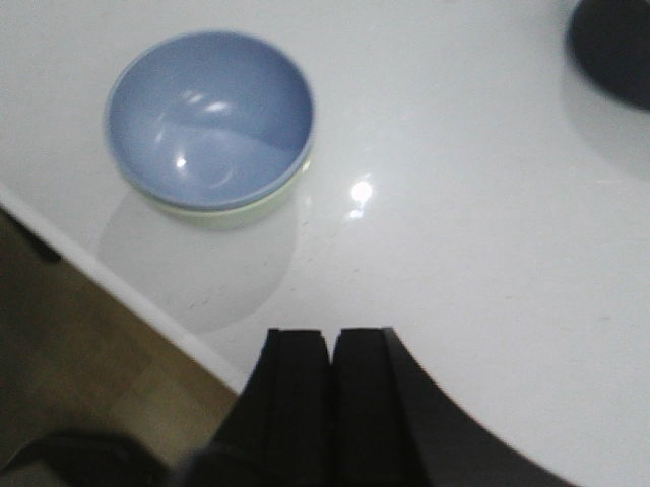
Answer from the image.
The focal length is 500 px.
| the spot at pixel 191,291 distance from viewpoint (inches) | 13.6 |
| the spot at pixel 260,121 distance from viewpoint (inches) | 15.1 |
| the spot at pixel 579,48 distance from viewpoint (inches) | 18.1 |
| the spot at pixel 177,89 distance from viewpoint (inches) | 14.4 |
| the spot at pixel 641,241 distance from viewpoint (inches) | 15.1 |
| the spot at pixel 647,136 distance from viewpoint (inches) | 17.1 |
